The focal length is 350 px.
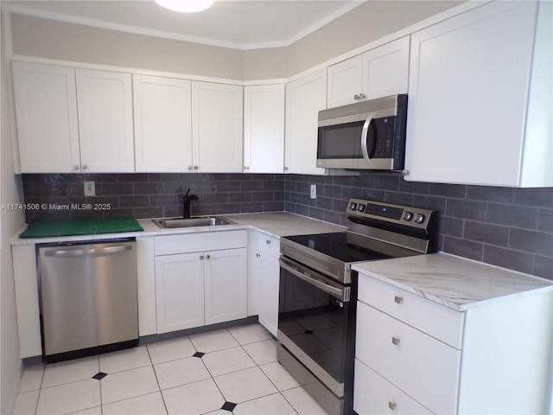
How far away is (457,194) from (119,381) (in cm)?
238

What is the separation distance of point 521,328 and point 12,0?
3456 millimetres

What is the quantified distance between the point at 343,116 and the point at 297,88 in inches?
30.1

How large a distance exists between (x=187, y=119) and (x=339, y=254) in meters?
1.79

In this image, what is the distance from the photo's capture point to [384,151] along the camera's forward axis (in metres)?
1.92

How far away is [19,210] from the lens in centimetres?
258

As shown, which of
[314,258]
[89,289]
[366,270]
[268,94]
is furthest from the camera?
[268,94]

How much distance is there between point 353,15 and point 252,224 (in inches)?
66.7

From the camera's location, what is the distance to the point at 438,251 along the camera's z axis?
2031mm

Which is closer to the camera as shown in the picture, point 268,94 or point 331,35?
point 331,35

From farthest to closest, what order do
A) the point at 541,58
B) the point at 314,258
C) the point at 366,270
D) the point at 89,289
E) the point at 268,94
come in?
the point at 268,94, the point at 89,289, the point at 314,258, the point at 366,270, the point at 541,58

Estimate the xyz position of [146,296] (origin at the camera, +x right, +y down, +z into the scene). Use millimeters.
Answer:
(-1003, 690, 2713)

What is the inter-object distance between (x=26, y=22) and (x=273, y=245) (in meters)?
2.35

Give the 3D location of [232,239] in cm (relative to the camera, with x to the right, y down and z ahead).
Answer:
(-37, 27, 295)

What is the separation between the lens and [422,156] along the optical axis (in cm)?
179

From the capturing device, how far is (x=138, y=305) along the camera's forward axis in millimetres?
2697

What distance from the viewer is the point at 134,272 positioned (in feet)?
8.63

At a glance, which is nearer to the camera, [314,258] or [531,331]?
[531,331]

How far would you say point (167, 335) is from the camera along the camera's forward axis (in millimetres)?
2846

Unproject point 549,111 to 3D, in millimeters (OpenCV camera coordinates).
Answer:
(1097, -383, 1411)

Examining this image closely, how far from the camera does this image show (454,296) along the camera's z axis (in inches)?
53.8

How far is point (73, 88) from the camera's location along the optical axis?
8.48 ft

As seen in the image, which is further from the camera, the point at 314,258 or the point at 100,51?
the point at 100,51
